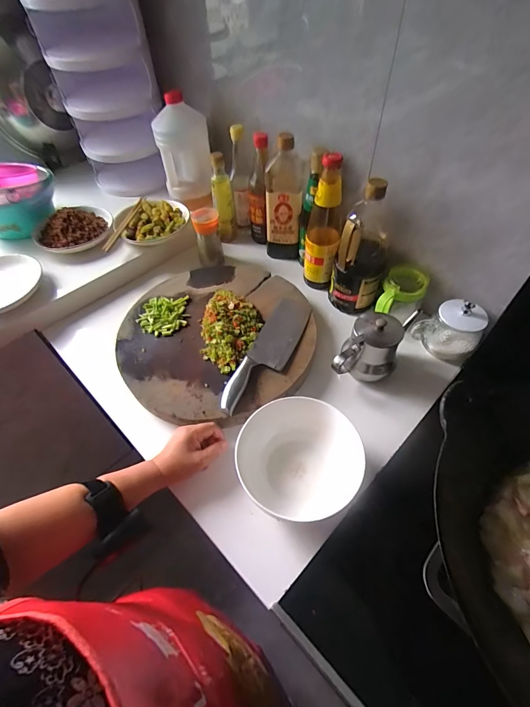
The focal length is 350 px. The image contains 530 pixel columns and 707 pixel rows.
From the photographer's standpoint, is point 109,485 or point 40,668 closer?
point 40,668

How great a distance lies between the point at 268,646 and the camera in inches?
40.91

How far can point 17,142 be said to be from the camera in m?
1.023

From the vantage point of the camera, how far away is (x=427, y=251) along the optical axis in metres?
0.663

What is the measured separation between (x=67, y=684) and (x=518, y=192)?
726 millimetres

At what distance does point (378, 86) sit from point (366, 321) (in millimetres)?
378

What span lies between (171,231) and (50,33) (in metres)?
0.479

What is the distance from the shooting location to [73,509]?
41.2cm

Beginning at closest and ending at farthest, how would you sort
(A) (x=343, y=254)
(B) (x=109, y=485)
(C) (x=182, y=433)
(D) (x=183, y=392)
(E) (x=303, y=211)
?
1. (B) (x=109, y=485)
2. (C) (x=182, y=433)
3. (D) (x=183, y=392)
4. (A) (x=343, y=254)
5. (E) (x=303, y=211)

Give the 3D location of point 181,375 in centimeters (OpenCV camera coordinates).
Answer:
(-14.8, 3.9, 61.3)

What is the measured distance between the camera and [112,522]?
42.7cm

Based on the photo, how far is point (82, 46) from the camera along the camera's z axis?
2.673 feet

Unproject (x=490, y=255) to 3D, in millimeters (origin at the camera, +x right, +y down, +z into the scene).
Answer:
(383, -166, 591)

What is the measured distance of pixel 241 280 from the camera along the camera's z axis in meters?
0.766

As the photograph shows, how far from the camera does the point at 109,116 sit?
846 mm

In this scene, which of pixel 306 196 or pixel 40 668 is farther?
pixel 306 196

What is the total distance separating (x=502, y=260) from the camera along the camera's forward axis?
58.1 cm

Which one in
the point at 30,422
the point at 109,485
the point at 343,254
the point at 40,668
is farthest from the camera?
the point at 30,422

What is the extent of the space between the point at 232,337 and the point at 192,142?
0.520 metres

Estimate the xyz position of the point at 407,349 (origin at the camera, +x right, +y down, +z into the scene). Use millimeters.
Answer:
(282, -8, 690)

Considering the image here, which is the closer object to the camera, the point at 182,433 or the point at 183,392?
the point at 182,433

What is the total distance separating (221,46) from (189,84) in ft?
1.797

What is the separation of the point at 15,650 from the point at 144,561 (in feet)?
3.938
